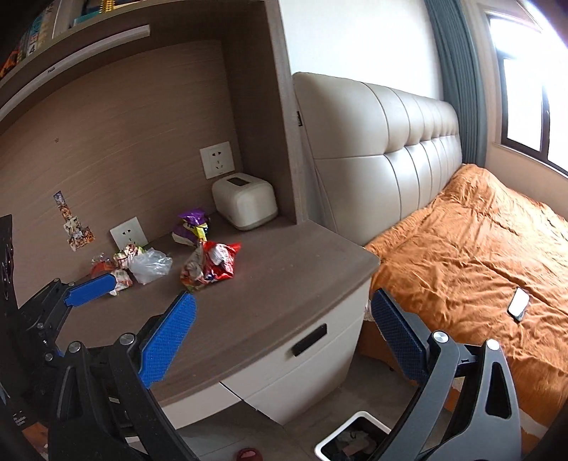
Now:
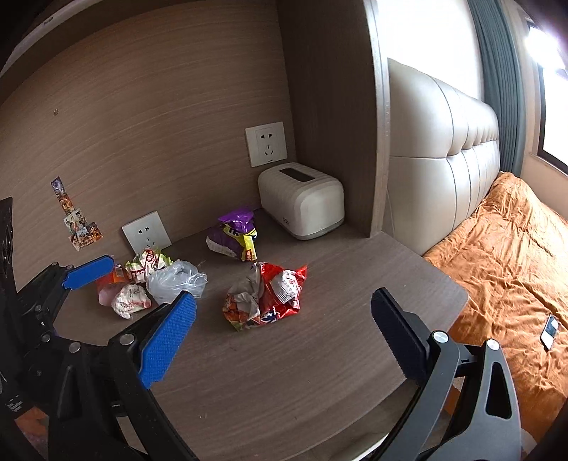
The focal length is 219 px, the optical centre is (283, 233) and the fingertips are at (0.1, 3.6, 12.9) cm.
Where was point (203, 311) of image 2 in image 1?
[168, 281]
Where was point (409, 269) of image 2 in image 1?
[323, 244]
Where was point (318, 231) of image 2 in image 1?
[254, 222]
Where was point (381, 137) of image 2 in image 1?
[290, 141]
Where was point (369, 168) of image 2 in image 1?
[287, 169]
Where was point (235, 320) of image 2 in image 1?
[188, 283]
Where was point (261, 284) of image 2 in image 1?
[203, 255]
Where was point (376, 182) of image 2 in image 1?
[293, 179]
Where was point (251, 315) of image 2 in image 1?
[197, 277]
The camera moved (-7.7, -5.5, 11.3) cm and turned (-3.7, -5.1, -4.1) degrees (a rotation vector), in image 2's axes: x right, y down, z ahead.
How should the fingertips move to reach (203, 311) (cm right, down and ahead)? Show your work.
Match in image 1: (168, 281)
Lens distortion: large, but it mostly cancels out here
Corrected for the turn = (168, 281) rotated by (3.7, 5.1, 4.1) degrees = (190, 258)
Parallax in y = 258 − 311 = -53 px
Pixels from centre = 258 − 233 = 25 px
Depth = (focal length × move down − pixels from centre × move ahead) ÷ parallax = (219 × (-5.5) − 25 × 11.3) ÷ (-53) = (-1204.5 − 282.5) ÷ (-53) = -1487 ÷ (-53) = 28.1 cm
Right of the camera ≈ -11.3 cm
Down from the camera ≈ 11.1 cm
Offset = (right, down, depth) − fingertips = (-11.3, 11.1, 28.1) − (0.1, 3.6, 12.9) = (-11.4, 7.5, 15.2) cm
Between the fingers? no
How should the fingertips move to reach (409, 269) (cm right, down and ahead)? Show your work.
Match in image 1: (323, 244)
Lens distortion: too large to triangulate
Depth by eye ≈ 29.5 cm
Right of the camera ≈ 19.5 cm
Down from the camera ≈ 5.7 cm
Offset = (right, down, depth) − fingertips = (19.5, 5.7, 29.5) − (0.1, 3.6, 12.9) = (19.4, 2.1, 16.6) cm
Between the fingers? no
